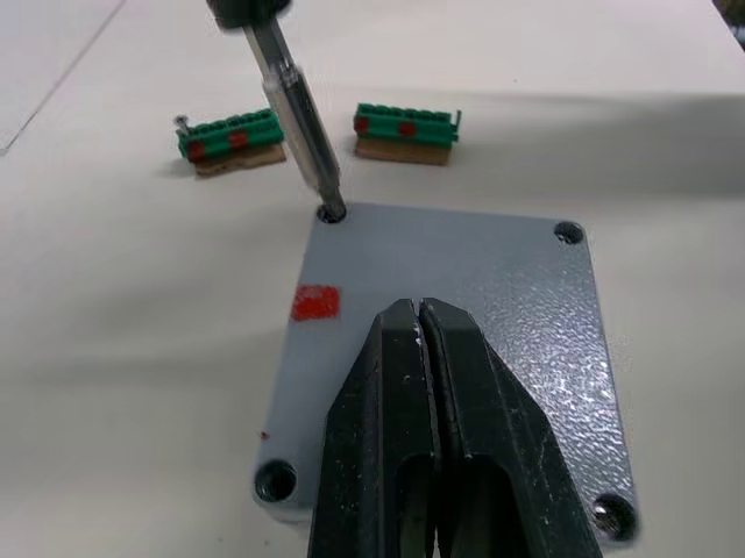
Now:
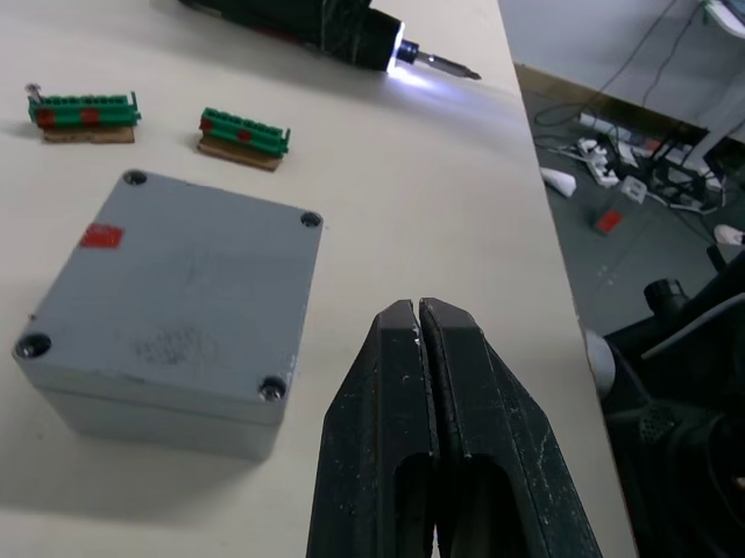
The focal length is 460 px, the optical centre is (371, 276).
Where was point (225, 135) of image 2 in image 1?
[385, 132]
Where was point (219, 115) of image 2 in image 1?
[375, 110]
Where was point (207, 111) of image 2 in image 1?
[361, 107]
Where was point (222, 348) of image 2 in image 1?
hidden
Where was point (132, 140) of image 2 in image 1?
[283, 157]
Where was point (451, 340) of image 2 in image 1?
on the gripper
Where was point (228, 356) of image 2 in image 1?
hidden
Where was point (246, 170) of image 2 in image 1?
[414, 170]
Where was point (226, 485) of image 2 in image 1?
out of view
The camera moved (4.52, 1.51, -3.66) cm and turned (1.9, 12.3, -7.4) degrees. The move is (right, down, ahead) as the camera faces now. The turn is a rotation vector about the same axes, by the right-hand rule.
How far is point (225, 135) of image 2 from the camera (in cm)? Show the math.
Same point in image 1: (385, 132)
Lens distortion: small
Without the rotation = (385, 132) rotated by (-1.9, -12.3, 7.4) degrees = (304, 144)
Disparity in x = 304 - 225 = 79 px
Pixels from centre = 304 - 371 = -67 px
Depth = (focal length · move right - pixels from centre · move ahead) / disparity = (460 · 4.52 - (-67) · (-3.66)) / 79 = (2079.2 - 245.22) / 79 = 1833.98 / 79 = 23.2 cm
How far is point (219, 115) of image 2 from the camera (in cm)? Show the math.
Same point in image 1: (375, 110)
Lens distortion: small
Without the rotation = (375, 110) rotated by (-1.9, -12.3, 7.4) degrees = (296, 120)
Disparity in x = 296 - 219 = 77 px
Pixels from centre = 296 - 371 = -75 px
Depth = (focal length · move right - pixels from centre · move ahead) / disparity = (460 · 4.52 - (-75) · (-3.66)) / 77 = (2079.2 - 274.5) / 77 = 1804.7 / 77 = 23.4 cm
